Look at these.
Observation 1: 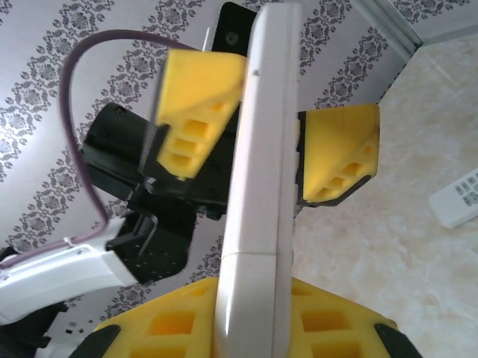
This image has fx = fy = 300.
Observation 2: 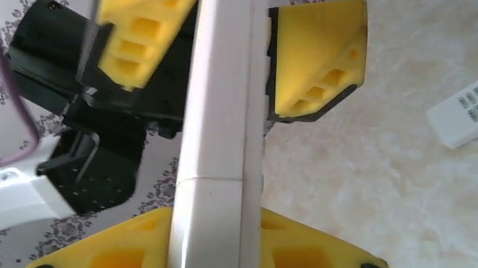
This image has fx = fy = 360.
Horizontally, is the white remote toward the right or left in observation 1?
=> right
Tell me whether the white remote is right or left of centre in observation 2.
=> right
